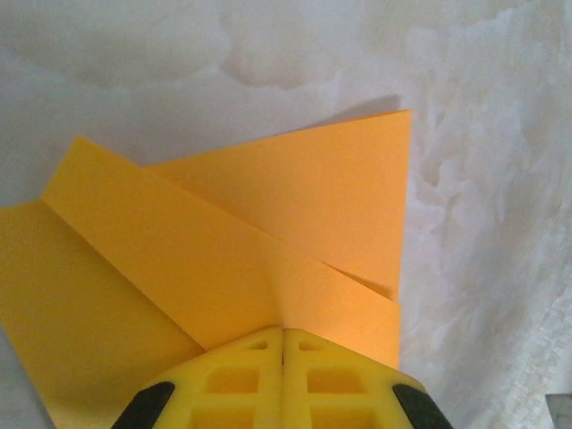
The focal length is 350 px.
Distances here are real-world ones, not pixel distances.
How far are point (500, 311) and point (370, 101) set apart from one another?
0.18m

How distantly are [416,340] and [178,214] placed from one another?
0.12m

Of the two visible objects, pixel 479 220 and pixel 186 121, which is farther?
pixel 479 220

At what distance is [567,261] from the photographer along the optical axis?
0.27 m

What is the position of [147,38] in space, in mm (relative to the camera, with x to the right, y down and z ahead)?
(-21, -29, 56)

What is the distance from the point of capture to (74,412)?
0.07 metres

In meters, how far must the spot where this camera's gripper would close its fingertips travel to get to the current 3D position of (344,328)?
0.02

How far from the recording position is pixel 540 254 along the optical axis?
0.22 meters

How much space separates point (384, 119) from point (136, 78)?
0.207 feet

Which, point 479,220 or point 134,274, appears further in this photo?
point 479,220

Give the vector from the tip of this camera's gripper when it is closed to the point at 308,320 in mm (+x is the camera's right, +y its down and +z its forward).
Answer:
(7, -6, 4)

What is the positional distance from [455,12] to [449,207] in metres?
0.07

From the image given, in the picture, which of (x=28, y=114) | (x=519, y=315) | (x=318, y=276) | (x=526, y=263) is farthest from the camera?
(x=519, y=315)

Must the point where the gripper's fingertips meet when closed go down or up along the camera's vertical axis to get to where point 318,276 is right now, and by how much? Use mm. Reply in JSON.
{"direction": "up", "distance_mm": 18}

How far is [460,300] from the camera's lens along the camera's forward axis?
0.534 feet

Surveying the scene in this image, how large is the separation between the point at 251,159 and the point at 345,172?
2.8 centimetres

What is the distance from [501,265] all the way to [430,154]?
0.11 m

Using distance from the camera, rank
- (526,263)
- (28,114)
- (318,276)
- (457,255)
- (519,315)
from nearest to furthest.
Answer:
(28,114) < (318,276) < (457,255) < (526,263) < (519,315)

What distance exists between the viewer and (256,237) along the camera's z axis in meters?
0.08

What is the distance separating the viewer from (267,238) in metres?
0.08

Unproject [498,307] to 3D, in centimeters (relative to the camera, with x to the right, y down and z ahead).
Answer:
(12.5, 5.2, 20.0)

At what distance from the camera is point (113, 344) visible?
69 millimetres

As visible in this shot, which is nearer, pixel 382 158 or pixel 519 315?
pixel 382 158

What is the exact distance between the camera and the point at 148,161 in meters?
0.06

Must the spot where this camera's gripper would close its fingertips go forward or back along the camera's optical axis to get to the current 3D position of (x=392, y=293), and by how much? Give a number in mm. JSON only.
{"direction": "forward", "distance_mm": 27}

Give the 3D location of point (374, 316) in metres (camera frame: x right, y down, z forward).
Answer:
(0.031, 0.033, 0.117)

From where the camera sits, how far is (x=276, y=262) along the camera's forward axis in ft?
0.28
